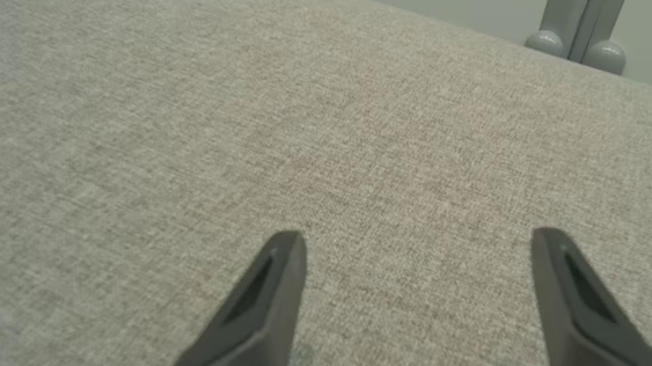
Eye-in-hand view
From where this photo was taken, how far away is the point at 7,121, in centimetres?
19.9
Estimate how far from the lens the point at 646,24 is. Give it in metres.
0.500
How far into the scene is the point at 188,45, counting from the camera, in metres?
0.243
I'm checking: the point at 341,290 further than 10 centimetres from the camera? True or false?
True.
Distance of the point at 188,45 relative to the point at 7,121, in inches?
2.9
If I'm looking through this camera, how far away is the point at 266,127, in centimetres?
19.9
